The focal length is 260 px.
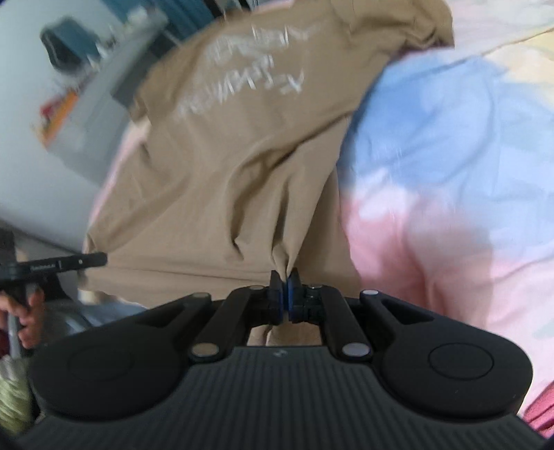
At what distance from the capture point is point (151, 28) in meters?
1.191

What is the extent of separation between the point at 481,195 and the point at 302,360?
211 mm

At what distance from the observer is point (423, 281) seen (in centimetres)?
18.4

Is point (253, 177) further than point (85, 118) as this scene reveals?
No

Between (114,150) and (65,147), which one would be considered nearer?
(65,147)

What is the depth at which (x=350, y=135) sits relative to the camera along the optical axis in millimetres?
266

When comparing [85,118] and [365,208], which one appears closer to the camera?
[365,208]

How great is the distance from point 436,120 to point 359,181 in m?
0.113

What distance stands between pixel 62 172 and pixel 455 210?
1.702m

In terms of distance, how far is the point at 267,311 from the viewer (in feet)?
0.293

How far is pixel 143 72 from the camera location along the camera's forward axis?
1567 mm

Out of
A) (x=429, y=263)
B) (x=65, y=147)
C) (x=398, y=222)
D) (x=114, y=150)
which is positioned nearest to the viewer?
(x=429, y=263)

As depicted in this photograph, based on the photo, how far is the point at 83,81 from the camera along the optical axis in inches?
39.18

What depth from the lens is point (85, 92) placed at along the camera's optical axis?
2.982 ft

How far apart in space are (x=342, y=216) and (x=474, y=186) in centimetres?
12.8

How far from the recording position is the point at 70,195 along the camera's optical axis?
115.0 centimetres

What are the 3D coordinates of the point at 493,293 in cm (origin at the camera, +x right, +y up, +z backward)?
(16.0, -5.9, -13.8)

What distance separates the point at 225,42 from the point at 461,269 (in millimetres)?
557

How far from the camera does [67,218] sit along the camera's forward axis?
3.801 feet

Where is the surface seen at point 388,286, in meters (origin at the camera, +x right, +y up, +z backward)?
(0.089, -0.059, -0.196)

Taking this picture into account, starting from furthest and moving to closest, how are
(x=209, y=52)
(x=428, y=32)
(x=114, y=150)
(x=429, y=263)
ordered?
1. (x=114, y=150)
2. (x=209, y=52)
3. (x=428, y=32)
4. (x=429, y=263)

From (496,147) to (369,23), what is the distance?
0.823 ft

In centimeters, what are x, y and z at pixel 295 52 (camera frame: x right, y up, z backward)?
(2.0, 24.6, -33.3)
